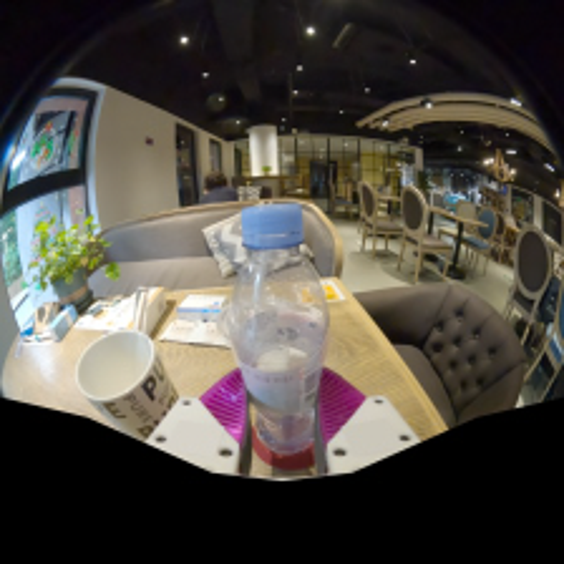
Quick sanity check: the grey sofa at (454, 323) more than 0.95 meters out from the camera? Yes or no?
No.
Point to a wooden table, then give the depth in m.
(378, 353), 0.31 meters
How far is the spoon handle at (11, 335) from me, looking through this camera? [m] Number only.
No spoon handle visible.
